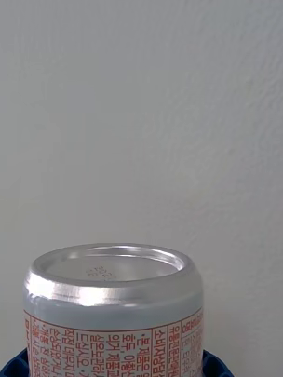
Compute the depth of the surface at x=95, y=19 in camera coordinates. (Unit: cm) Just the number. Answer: 16.7
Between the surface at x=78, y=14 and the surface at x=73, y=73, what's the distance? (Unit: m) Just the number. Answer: 0.025
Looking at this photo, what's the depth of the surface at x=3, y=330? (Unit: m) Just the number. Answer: 0.302
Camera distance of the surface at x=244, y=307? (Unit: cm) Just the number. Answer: 16.6
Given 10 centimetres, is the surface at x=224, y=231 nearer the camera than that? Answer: No.
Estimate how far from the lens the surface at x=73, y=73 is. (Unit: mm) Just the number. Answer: 182
